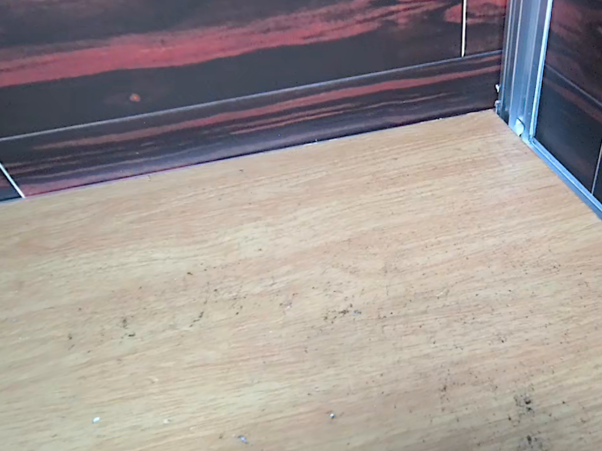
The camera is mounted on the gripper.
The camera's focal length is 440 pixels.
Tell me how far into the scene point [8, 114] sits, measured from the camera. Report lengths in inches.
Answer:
Roughly 17.4 inches
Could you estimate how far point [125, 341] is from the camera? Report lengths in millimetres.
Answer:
Roughly 286 millimetres
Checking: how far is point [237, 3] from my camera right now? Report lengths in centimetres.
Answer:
Roughly 40.0 centimetres
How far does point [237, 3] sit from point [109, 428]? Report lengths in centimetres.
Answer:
Roughly 31.8 centimetres
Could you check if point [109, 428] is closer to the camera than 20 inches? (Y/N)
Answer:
Y
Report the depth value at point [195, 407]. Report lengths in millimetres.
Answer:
Roughly 237 millimetres
